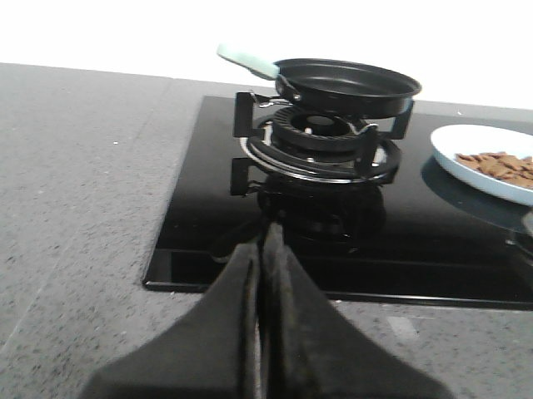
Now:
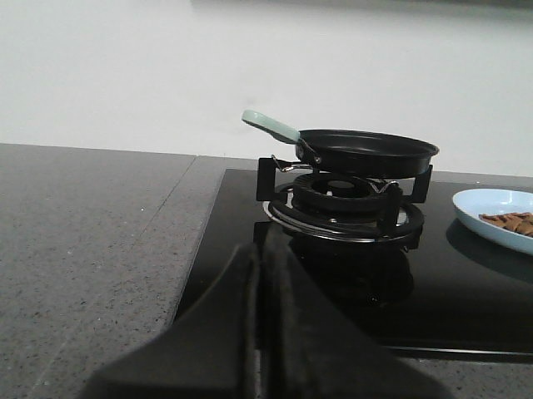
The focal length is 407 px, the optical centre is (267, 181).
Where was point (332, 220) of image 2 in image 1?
[310, 160]
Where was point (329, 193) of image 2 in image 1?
[308, 130]
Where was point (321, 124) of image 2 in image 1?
[304, 48]
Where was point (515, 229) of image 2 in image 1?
[489, 170]
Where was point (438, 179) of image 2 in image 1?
[419, 110]
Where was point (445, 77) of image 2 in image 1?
out of view
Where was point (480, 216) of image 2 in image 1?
[456, 156]
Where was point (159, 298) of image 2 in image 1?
[134, 242]
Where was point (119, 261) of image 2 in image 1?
[93, 201]
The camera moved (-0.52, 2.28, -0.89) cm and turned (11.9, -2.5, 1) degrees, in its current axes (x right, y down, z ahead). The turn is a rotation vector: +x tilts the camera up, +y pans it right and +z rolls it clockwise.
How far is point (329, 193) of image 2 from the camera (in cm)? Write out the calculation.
Match in image 1: (308, 130)
Lens distortion: small
With the camera's turn undone = (308, 130) rotated by (-11.9, 2.5, -1) degrees = (326, 214)
Parallax in y = 214 - 193 = 21 px
Pixels from centre = 214 - 181 = 33 px
Depth = (focal length * move down - pixels from centre * move ahead) / parallax = (407 * 2.28 - 33 * (-0.89)) / 21 = (927.96 - (-29.37)) / 21 = 957.33 / 21 = 45.6 cm
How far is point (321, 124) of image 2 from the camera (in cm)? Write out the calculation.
Match in image 1: (304, 48)
Lens distortion: small
With the camera's turn undone = (304, 48) rotated by (-11.9, 2.5, -1) degrees = (318, 136)
Parallax in y = 136 - 124 = 12 px
Pixels from centre = 136 - 181 = -45 px
Depth = (focal length * move down - pixels from centre * move ahead) / parallax = (407 * 2.28 - (-45) * (-0.89)) / 12 = (927.96 - 40.05) / 12 = 887.91 / 12 = 74.0 cm
